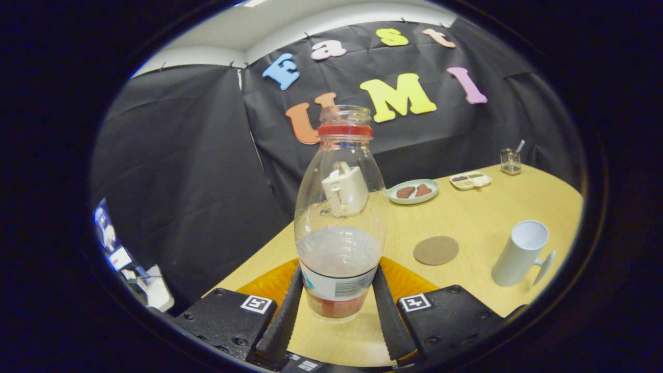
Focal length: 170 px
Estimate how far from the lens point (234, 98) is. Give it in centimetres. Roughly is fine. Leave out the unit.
79
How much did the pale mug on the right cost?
I can't tell its price from a photo.
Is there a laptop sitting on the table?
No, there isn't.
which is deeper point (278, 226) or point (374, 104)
point (278, 226)
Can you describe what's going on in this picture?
A two-fingered gripper is around a clear bottle with a red ring at its neck, at a light wooden table. A pale mug, a flat round brown disc, a plate of brown pieces and a few other small items are on the table. Behind it hangs a black cloth decorated with colorful letters reading "Fast UMI".
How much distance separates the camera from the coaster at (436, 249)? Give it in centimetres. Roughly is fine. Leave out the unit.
27
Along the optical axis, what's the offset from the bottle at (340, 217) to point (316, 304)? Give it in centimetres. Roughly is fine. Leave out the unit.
2
